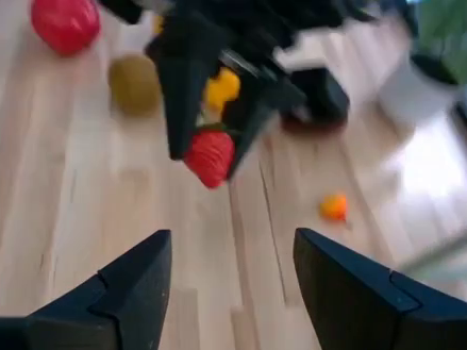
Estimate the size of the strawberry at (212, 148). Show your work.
True span ≈ 3.2 cm
Edges: (200, 180), (220, 131)
Span in pixels = sqrt((220 - 200)^2 + (180 - 131)^2) = 53 px
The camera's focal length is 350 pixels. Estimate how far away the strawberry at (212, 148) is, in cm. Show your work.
Distance from the camera = focal length * true span / span in pixels = 350 * 3.2 / 53 = 21.1 cm
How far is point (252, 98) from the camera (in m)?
0.232
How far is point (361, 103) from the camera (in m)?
0.519
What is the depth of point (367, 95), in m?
0.533
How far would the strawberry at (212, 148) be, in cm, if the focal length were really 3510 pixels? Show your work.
Distance from the camera = focal length * true span / span in pixels = 3510 * 3.2 / 53 = 211.9 cm
